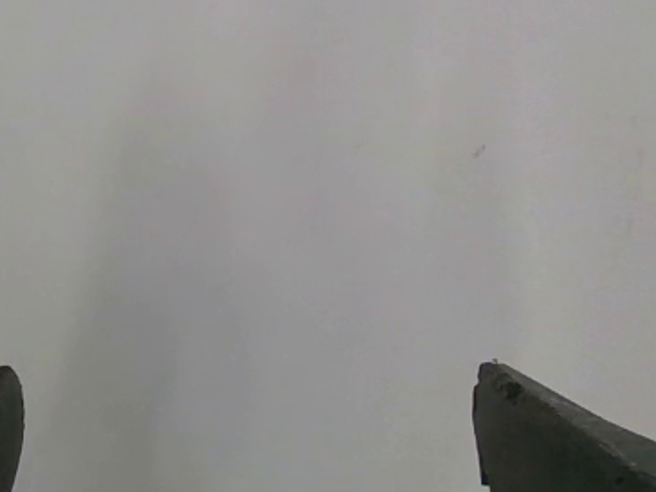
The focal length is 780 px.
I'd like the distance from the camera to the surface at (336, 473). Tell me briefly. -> In camera coordinates, the surface at (336, 473) has a depth of 23.0 cm.
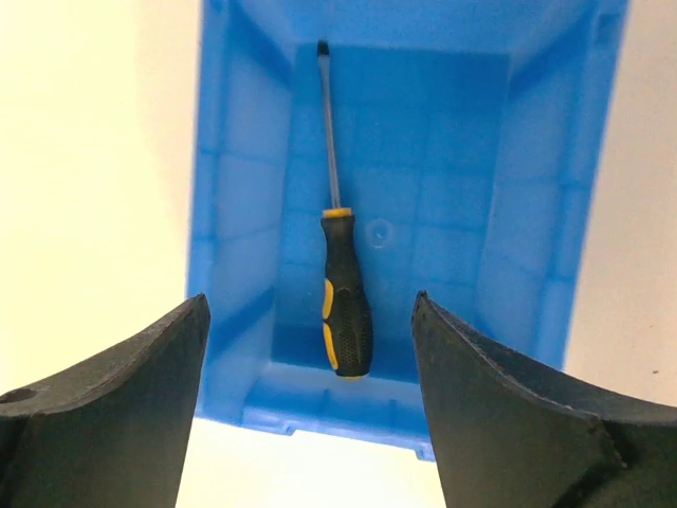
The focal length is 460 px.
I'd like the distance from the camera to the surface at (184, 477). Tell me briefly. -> In camera coordinates, the surface at (184, 477) has a depth of 32.5 cm.
